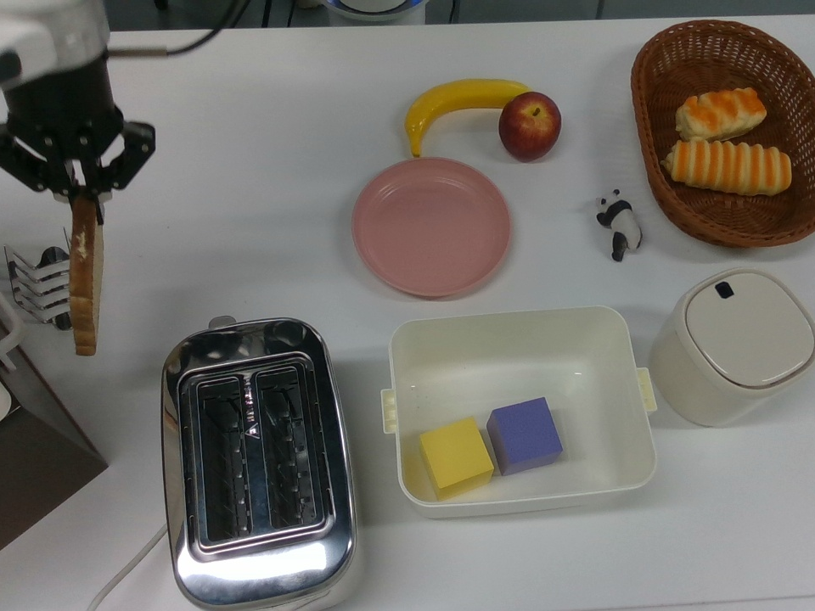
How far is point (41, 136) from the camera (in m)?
0.577
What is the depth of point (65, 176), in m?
0.619
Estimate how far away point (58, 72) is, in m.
0.525
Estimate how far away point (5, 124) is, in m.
0.581
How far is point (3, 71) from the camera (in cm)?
48.2
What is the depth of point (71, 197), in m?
0.638
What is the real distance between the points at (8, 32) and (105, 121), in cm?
12.0
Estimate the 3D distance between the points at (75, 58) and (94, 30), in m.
0.023
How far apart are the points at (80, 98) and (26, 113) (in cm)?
4.0
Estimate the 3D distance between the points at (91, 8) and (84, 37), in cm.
2.0
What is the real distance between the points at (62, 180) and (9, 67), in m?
0.148
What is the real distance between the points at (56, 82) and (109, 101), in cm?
5.1
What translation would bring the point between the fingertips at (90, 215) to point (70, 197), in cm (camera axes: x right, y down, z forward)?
-0.1, -1.2, -3.5
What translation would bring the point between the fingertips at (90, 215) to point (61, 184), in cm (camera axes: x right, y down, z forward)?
-0.2, -2.0, -4.9
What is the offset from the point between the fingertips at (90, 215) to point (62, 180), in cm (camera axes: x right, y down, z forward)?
0.1, -2.3, -5.2
